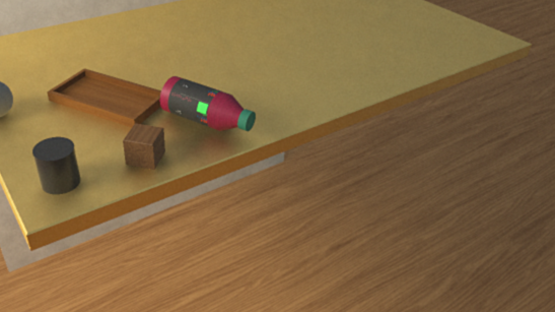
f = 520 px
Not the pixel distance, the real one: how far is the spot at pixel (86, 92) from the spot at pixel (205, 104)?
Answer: 0.22 meters
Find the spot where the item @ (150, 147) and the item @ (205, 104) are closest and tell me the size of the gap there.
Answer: 0.07 meters
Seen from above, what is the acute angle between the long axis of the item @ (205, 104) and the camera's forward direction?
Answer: 66 deg
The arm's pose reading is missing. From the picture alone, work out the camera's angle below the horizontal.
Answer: 37 deg
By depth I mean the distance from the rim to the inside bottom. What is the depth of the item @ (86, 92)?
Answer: 0.01 meters
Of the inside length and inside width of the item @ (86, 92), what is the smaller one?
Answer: 0.08 meters
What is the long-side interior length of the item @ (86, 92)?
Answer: 0.15 meters
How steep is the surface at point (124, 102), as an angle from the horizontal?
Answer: 0 deg
